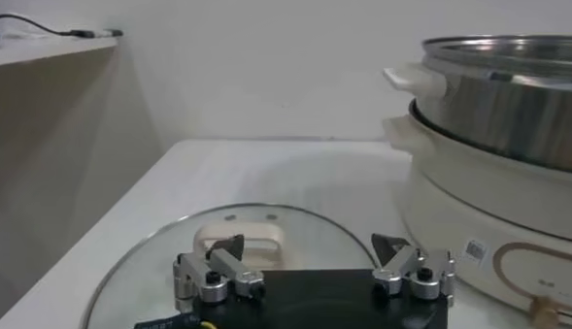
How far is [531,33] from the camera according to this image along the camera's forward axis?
56.0cm

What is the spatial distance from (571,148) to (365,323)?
0.20 meters

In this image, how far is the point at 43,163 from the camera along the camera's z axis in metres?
0.75

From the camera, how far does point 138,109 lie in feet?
2.23

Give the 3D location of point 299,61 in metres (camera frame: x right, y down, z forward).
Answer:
(0.026, -0.198, 0.614)

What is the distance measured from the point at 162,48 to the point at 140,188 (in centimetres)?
28.6

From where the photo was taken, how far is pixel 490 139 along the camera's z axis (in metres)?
0.25

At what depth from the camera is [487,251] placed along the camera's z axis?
0.28 meters

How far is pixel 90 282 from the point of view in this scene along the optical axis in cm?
33.4

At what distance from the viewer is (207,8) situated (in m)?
0.58

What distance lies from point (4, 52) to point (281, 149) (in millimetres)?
427

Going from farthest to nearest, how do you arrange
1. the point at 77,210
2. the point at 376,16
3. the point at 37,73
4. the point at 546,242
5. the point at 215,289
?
1. the point at 77,210
2. the point at 37,73
3. the point at 376,16
4. the point at 546,242
5. the point at 215,289

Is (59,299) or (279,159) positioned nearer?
(59,299)

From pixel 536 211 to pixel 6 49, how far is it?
61.3cm

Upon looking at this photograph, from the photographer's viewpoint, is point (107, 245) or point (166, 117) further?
point (166, 117)

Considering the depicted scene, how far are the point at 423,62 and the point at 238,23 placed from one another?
38.9 cm

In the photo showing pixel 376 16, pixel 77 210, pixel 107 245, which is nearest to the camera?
pixel 107 245

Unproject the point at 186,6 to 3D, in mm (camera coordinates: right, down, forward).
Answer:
(-182, -290, 586)

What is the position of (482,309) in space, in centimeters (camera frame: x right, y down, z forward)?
(18.3, 13.5, 29.0)

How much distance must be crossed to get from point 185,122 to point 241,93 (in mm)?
141

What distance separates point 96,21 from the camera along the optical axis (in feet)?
2.00

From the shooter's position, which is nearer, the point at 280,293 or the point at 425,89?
the point at 280,293

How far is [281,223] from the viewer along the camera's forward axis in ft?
1.33
